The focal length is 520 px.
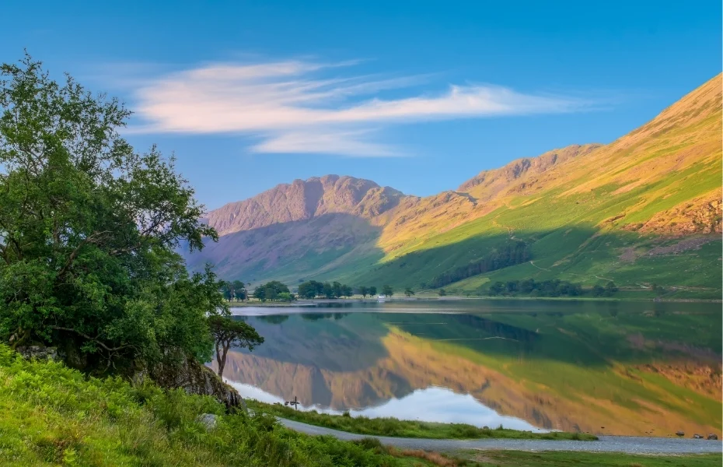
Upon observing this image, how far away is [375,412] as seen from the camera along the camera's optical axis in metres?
72.0

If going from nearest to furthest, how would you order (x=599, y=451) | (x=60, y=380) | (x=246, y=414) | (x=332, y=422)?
(x=60, y=380)
(x=246, y=414)
(x=599, y=451)
(x=332, y=422)

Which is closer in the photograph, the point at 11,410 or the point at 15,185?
the point at 11,410

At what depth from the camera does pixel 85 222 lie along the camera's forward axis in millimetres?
26562

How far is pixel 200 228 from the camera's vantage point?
3578cm

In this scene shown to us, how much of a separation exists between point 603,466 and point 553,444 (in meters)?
10.4

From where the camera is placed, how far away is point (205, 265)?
38.9 meters

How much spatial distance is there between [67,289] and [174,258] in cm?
860

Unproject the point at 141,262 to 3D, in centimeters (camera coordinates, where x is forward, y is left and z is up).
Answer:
(3105, 1322, -175)

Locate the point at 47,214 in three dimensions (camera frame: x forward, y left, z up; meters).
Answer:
(27.16, 16.46, 1.00)

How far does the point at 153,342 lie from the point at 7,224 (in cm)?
998

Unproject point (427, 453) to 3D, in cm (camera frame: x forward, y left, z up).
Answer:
(3622, -460, -1537)

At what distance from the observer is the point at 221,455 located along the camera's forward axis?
52.1 ft

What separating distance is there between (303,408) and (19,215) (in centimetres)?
5580

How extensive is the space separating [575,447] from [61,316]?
42.3 meters

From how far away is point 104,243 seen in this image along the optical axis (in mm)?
30250

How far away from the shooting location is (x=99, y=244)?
29.9 m

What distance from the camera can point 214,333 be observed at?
205 feet

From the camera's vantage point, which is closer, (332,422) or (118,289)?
(118,289)

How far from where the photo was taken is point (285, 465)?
1845cm

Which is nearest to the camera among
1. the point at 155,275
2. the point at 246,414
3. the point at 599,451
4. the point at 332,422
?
the point at 246,414

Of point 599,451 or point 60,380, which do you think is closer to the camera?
point 60,380

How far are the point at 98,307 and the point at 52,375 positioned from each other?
6081mm
